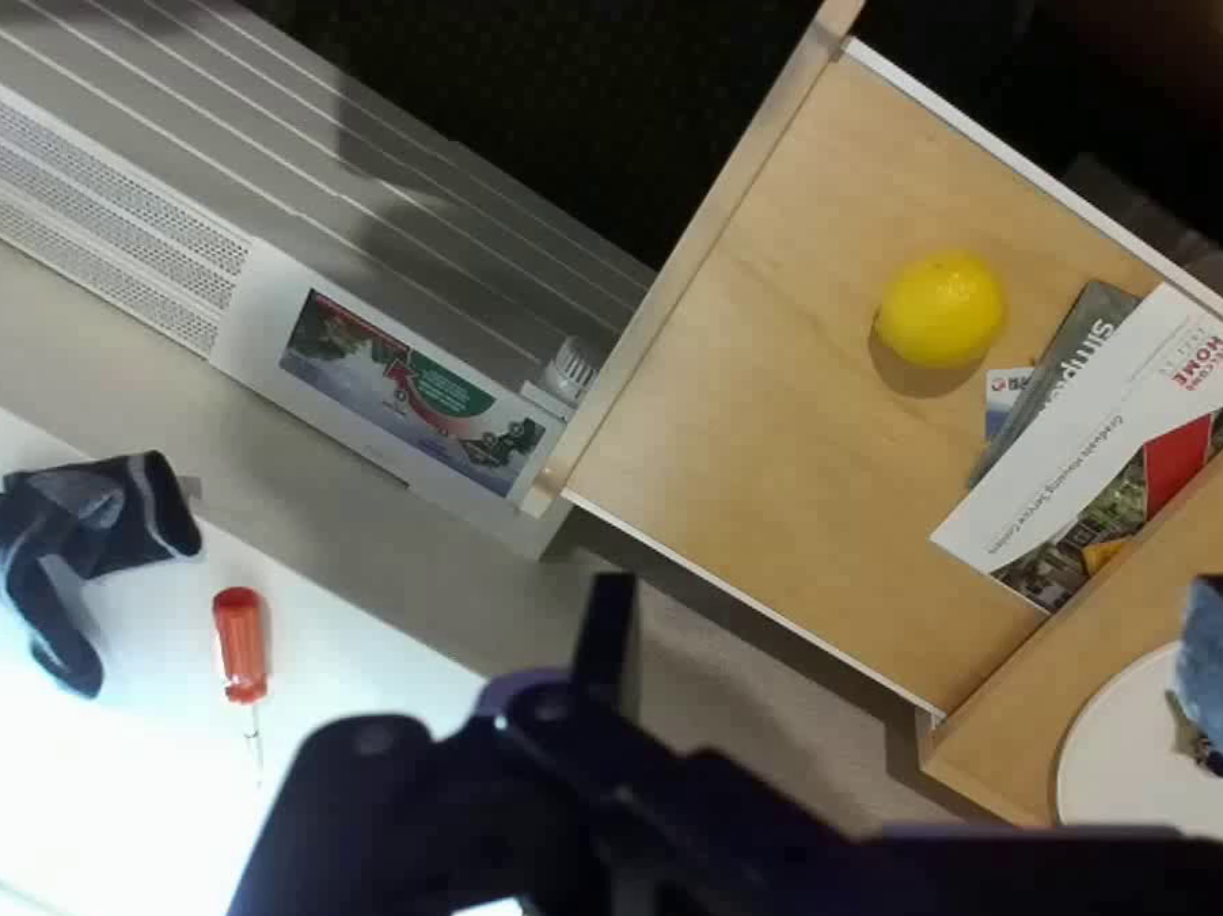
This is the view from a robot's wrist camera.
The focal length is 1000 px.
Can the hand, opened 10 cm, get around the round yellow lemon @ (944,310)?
yep
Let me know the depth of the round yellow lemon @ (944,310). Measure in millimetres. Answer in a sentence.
From where the picture was taken, the round yellow lemon @ (944,310) is about 570 mm away.
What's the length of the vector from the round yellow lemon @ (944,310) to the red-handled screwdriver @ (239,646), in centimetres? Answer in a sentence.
The Euclidean distance from the round yellow lemon @ (944,310) to the red-handled screwdriver @ (239,646) measures 49.9 cm.
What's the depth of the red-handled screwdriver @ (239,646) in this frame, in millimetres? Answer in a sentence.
Measured from the camera, the red-handled screwdriver @ (239,646) is 657 mm away.
